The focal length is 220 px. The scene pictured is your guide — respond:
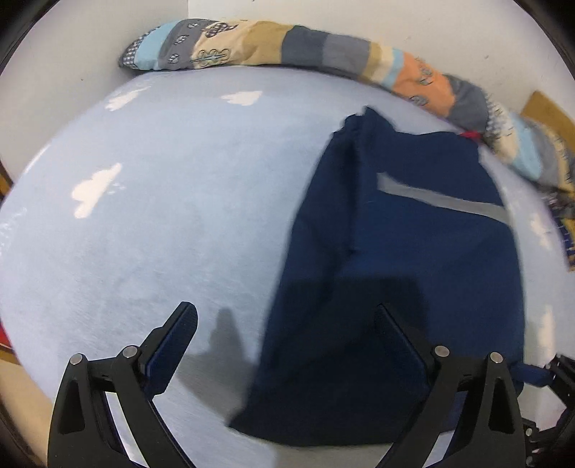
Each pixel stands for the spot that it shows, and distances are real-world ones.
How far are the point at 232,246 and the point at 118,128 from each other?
38.3 cm

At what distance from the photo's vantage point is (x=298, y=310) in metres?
0.14

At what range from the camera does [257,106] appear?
13.01 inches

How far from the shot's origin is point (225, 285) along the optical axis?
159 millimetres

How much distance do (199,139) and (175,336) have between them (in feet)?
0.87

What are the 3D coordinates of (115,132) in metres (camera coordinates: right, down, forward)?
(-0.328, -0.209, 0.289)

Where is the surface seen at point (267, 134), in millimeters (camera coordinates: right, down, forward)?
(-26, -145, 275)

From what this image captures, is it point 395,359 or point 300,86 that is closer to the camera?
point 395,359

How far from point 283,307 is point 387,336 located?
0.07m

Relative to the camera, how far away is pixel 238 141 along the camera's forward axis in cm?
26.2

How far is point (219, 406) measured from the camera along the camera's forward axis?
112mm

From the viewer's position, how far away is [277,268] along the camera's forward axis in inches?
6.76

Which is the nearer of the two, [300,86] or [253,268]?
[253,268]

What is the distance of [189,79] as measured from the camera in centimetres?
44.3

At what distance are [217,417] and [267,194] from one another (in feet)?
0.64

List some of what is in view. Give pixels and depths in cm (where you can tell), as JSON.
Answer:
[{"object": "dark navy garment", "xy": [402, 273]}, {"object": "light blue sheet", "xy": [161, 216], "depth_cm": 19.0}, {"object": "long patchwork cushion", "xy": [323, 54], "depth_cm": 42.4}]

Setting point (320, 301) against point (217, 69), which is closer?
point (320, 301)

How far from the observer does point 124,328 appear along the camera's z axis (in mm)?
130
